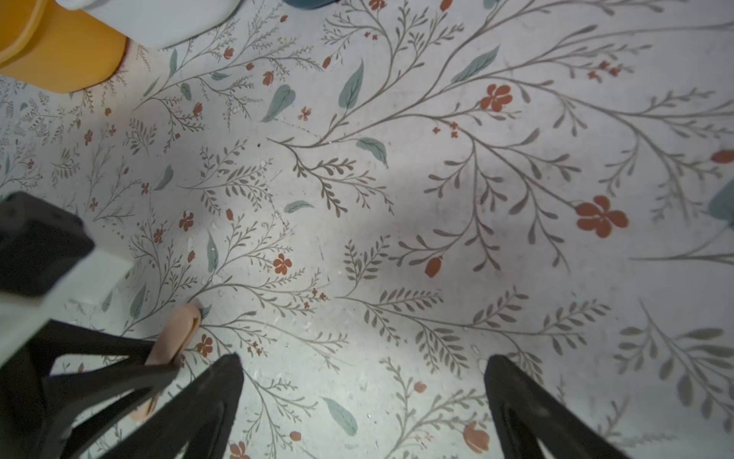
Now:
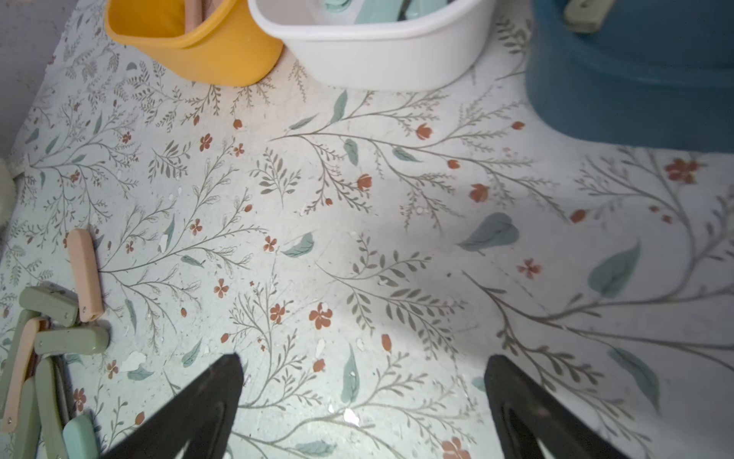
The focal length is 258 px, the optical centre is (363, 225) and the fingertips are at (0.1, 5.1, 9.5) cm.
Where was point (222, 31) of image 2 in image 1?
[49, 31]
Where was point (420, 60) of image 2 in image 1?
out of view
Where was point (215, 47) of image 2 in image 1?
[53, 46]
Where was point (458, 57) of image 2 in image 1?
out of view
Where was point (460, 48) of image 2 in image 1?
out of view
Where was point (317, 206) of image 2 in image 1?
[171, 143]
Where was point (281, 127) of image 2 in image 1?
[138, 98]
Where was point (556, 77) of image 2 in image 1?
out of view
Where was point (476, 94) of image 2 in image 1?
[256, 9]
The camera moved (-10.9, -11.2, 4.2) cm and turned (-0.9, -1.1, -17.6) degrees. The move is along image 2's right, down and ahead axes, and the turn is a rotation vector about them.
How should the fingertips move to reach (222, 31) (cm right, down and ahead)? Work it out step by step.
Match in image 1: (49, 31)
Lens distortion: small
Corrected for the turn = (49, 31) rotated by (0.9, 1.1, 17.6) degrees = (129, -56)
Parallax in x = 129 − 222 = -93 px
Pixels from centre = 129 − 363 = -234 px
Depth = (focal length × move right − pixels from centre × move ahead) ÷ parallax = (258 × (-10.9) − (-234) × 4.2) ÷ (-93) = (-2812.2 − (-982.8)) ÷ (-93) = -1829.4 ÷ (-93) = 19.7 cm
Right of the camera ≈ -10.8 cm
Down from the camera ≈ -13.8 cm
Offset = (right, down, depth) − fingertips = (-10.8, -13.8, 19.7) − (0.1, 5.1, 9.5) = (-10.9, -18.9, 10.2) cm
Is that point where the fingertips would close? no
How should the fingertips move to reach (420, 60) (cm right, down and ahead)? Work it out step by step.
Match in image 1: out of view, so can't triangulate
Depth by eye ≈ 15.4 cm
Right of the camera ≈ 3.4 cm
Down from the camera ≈ -9.2 cm
Offset = (right, down, depth) − fingertips = (3.4, -9.2, 15.4) − (0.1, 5.1, 9.5) = (3.3, -14.3, 5.9) cm
Is that point where the fingertips would close? no
